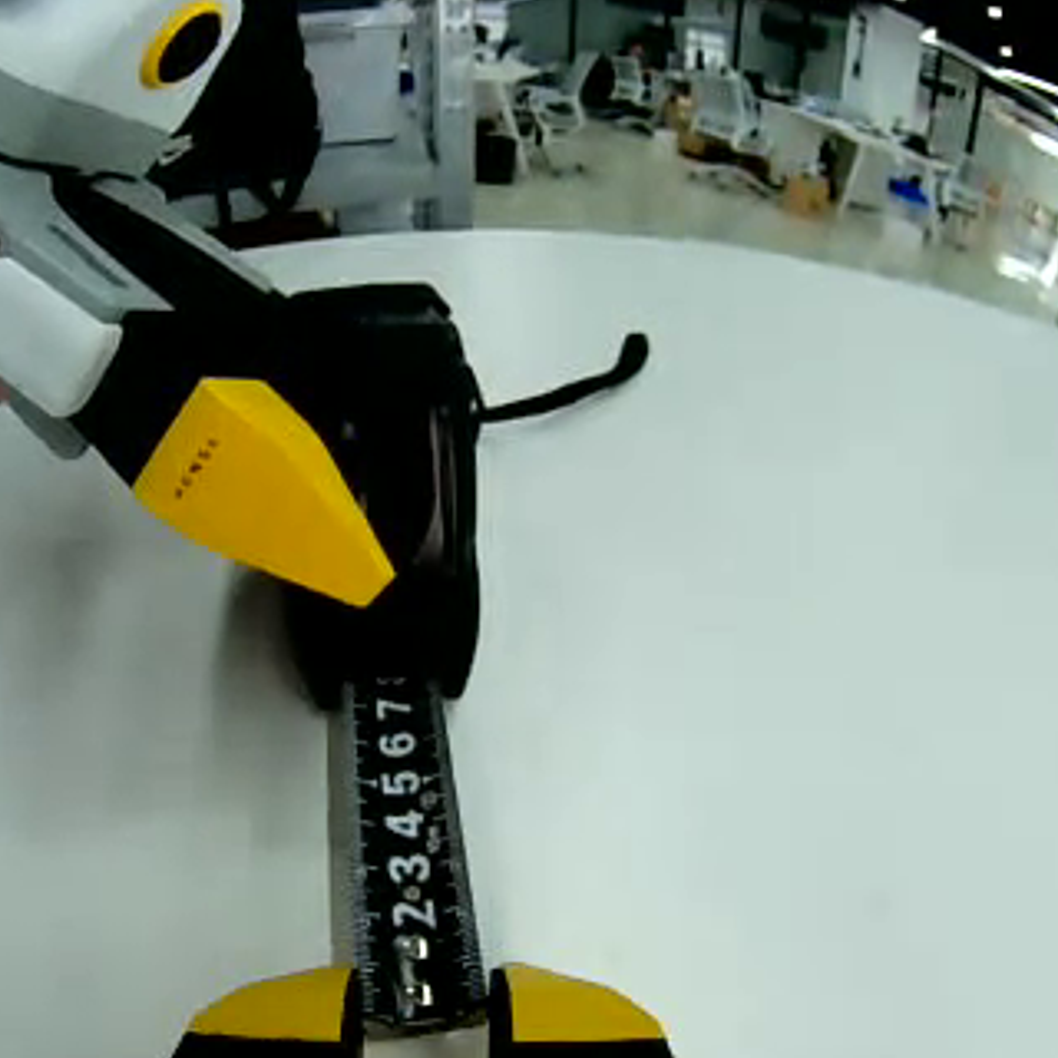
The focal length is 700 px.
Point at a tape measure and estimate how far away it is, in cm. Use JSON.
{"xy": [414, 920], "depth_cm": 11.3}
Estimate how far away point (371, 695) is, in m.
0.16
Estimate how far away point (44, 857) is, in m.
0.15
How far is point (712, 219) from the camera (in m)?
2.91
